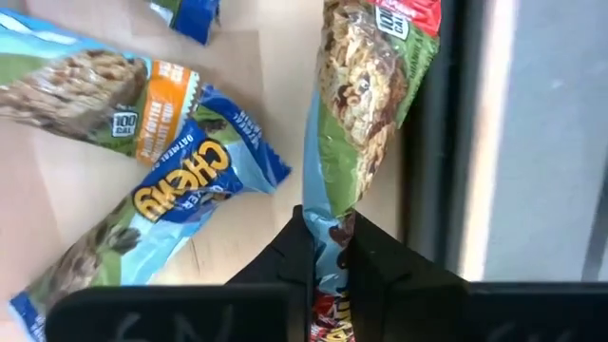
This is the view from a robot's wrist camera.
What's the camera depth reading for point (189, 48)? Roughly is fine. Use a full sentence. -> From the lens, point (189, 48) is about 11 cm away.
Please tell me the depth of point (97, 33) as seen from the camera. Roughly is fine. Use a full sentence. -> Looking through the camera, point (97, 33) is about 10 cm away.
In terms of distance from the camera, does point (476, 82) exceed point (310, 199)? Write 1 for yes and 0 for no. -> 1
